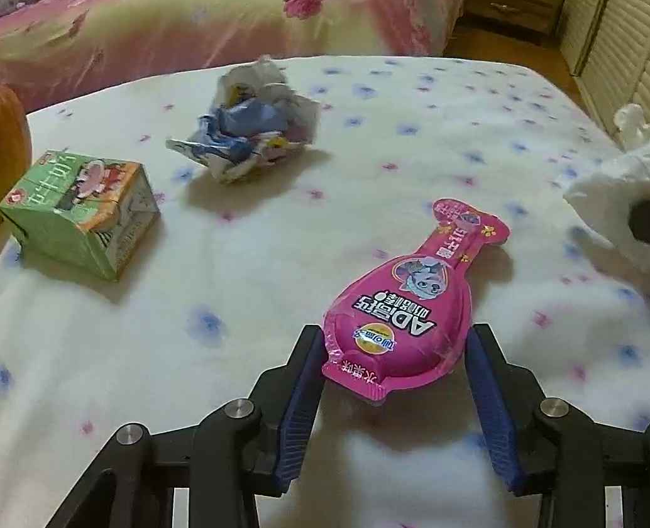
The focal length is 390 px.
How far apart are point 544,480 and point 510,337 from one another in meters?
0.087

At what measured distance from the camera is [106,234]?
156 mm

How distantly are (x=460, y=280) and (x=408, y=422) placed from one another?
5.2 centimetres

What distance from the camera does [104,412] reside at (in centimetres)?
12.5

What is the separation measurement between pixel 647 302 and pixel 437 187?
125mm

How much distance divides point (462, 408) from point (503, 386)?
4.7cm

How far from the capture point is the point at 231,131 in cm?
19.0

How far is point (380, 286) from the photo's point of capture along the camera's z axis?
125mm

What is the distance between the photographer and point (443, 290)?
122 millimetres

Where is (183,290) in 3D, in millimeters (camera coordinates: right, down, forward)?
(-61, 12, 161)

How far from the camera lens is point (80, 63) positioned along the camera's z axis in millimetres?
655

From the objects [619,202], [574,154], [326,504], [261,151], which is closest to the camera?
[326,504]

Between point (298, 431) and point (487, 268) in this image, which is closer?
point (298, 431)

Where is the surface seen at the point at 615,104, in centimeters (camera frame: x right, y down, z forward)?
(101.8, -57.0, 104.0)

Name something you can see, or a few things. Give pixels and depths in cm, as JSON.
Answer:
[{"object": "green drink carton", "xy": [78, 215], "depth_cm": 15.4}, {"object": "pink snack packet", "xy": [411, 303], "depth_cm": 11.8}, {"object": "pink bed", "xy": [216, 2], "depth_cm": 52.2}, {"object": "white wrapper", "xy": [637, 184], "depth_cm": 12.3}, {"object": "crumpled blue-white wrapper", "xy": [254, 127], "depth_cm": 19.1}, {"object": "white flowered sheet", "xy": [78, 373], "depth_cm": 13.5}]

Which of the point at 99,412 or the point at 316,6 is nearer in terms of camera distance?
the point at 99,412

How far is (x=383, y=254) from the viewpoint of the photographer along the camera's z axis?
16.9cm

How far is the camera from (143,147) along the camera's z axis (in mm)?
229
